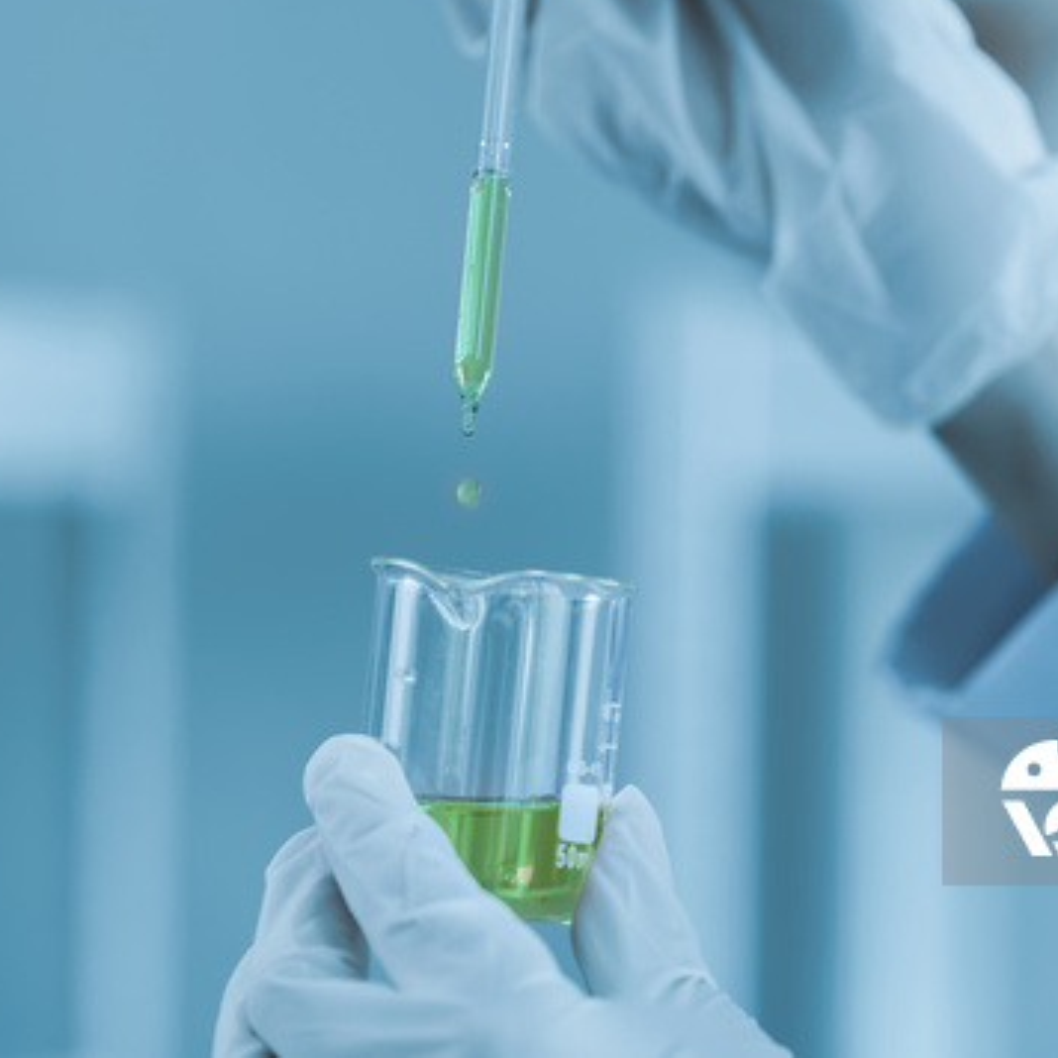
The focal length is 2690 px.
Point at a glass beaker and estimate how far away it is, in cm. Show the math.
Location: (503, 717)
Opposite edges: (468, 575), (560, 922)
Size in the image = sqrt((560 - 468)**2 + (922 - 575)**2) = 359 px
Physical size ~ 5.9 cm
Distance from the camera = focal length * physical size / size in the image = 2690 * 5.9 / 359 = 44.2 cm
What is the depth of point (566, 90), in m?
0.549
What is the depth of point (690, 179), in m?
0.554
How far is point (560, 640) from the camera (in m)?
0.444
